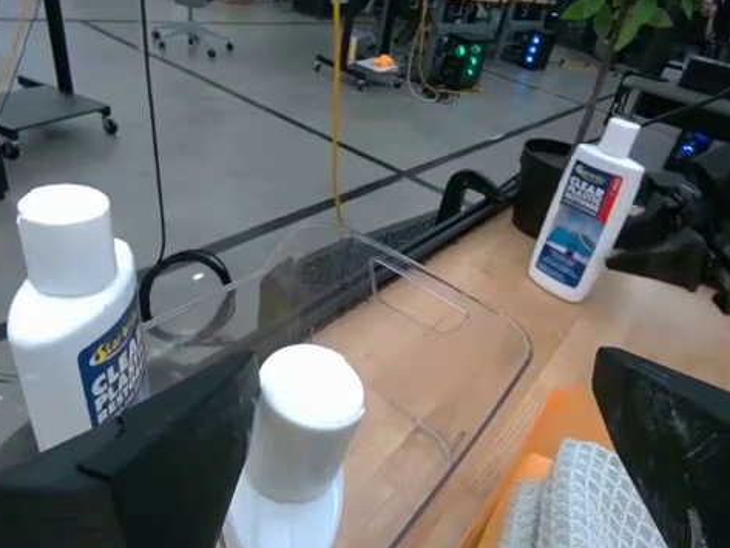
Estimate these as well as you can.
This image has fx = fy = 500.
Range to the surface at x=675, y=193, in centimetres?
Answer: Approximately 48.4 cm.
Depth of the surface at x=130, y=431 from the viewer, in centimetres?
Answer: It's about 7.0 cm away.
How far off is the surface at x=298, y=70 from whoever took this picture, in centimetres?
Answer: That's 440.9 cm.
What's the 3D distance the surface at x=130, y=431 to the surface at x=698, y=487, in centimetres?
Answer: I get 8.5 cm.
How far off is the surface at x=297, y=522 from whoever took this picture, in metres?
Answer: About 0.121 m.
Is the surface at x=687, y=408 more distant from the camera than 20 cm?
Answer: nope
